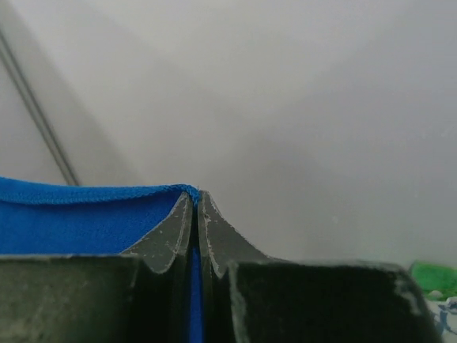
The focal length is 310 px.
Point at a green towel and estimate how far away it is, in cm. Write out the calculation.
Position in the image: (436, 279)
Opposite edges: (433, 263), (433, 299)
Span in pixels = 299 - 263 = 36 px
Physical span ~ 6.7 cm
Distance from the camera = focal length * physical span / span in pixels = 310 * 6.7 / 36 = 57.7 cm
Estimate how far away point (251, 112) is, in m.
0.59
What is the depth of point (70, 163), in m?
0.96
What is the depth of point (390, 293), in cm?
3.2
